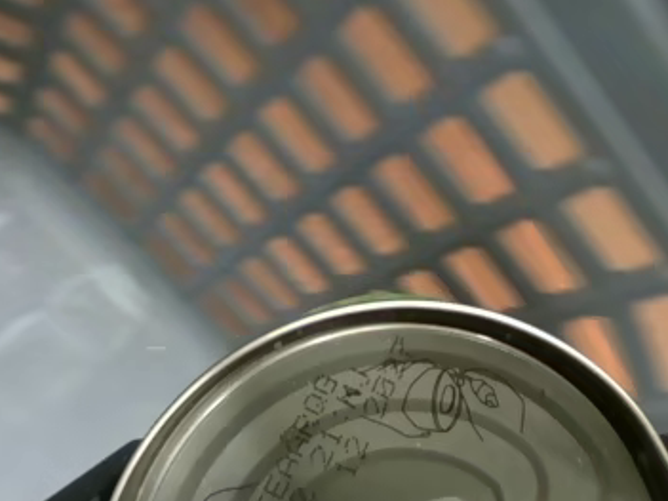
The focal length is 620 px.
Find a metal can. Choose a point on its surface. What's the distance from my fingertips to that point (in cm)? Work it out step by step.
Where the fingertips would meet: pixel (404, 471), depth ~ 9.5 cm
Metal can: pixel (406, 416), depth ~ 8.2 cm
Forward = object depth - fingertip depth = 8.2 - 9.5 = -1.3 cm
Right of the fingertips ~ 0.0 cm
Down from the fingertips ~ -1.2 cm
Straight-line distance = sqrt(forward**2 + right**2 + down**2) = sqrt((-1.3)**2 + 0.0**2 + (-1.2)**2) = 1.8 cm
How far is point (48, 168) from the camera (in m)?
0.27
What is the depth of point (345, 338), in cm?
8.4
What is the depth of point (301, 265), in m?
0.23
